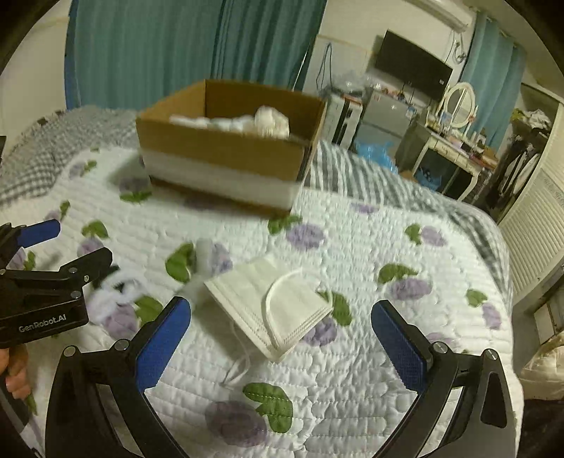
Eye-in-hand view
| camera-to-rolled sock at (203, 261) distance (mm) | 198 |
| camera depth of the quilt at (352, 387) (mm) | 131 |
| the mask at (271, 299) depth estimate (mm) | 167 |
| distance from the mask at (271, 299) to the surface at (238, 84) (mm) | 339 |
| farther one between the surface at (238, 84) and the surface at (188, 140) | surface at (238, 84) |
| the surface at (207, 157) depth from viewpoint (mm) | 211 |
